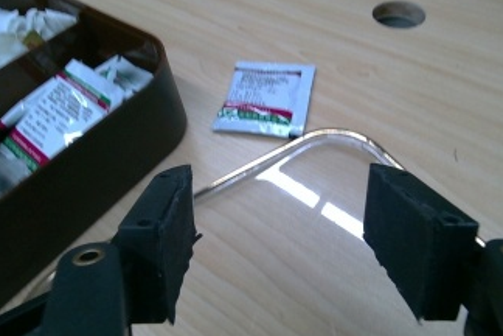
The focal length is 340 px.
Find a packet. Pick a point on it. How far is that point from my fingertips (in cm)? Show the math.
Where the fingertips would meet: pixel (277, 184), depth ≈ 11.2 cm
Packet: pixel (264, 109), depth ≈ 26.2 cm
Forward = object depth − fingertip depth = 26.2 − 11.2 = 15.0 cm
Right of the fingertips ≈ 0.2 cm
Down from the fingertips ≈ -4.9 cm
Distance = √(forward² + right² + down²) = √(15.0² + 0.2² + (-4.9)²) = 15.8 cm
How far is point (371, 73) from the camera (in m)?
0.28
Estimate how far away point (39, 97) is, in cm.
22.6
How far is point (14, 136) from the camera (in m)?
0.22
